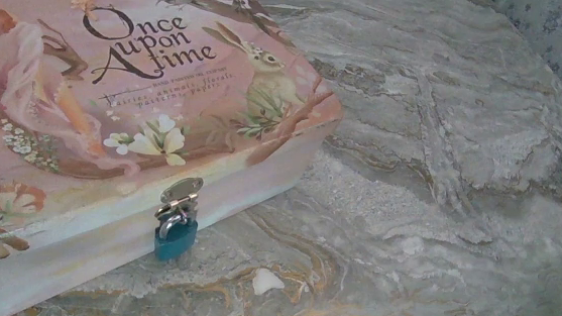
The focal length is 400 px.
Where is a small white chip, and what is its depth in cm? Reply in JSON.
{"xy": [266, 281], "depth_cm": 26.9}
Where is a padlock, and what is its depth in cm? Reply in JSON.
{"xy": [174, 238], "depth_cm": 22.3}
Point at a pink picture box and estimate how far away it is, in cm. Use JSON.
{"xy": [129, 102], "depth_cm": 20.1}
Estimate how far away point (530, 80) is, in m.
0.583
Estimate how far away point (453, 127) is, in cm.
44.5
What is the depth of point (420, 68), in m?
0.487
